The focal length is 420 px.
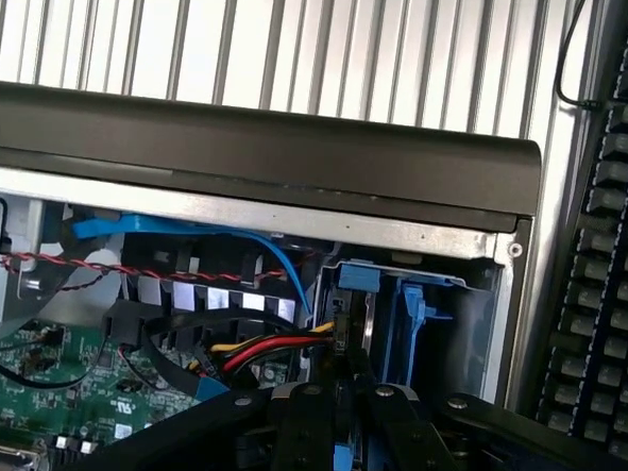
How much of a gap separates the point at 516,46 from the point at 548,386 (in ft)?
0.840

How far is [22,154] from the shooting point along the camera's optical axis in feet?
0.564

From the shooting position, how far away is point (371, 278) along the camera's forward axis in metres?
0.171

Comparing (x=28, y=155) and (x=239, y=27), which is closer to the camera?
(x=28, y=155)

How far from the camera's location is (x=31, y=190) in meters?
0.172

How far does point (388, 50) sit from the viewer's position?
0.337 meters

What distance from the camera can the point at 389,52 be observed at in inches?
13.26

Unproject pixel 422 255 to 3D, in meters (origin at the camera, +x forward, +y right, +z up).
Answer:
(0.163, 0.042, -0.008)

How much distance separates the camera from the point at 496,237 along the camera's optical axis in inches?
6.11

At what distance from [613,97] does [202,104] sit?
0.954ft

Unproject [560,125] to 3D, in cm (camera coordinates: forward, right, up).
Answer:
(32.2, 18.8, 8.3)

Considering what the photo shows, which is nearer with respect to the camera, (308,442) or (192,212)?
(308,442)

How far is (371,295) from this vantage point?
0.179 meters

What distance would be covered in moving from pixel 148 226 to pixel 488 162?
137 millimetres

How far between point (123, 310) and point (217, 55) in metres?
0.221

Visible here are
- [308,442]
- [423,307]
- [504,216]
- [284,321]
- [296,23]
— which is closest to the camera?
[308,442]

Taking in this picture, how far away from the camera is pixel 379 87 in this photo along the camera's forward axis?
0.337 meters

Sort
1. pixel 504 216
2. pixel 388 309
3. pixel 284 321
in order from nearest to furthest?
pixel 504 216, pixel 388 309, pixel 284 321

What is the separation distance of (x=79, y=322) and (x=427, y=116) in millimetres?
328

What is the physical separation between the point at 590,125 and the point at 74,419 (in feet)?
1.509

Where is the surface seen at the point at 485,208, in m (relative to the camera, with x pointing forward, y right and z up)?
(0.154, 0.063, 0.010)

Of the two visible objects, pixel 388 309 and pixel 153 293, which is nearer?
pixel 388 309

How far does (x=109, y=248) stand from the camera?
0.789ft
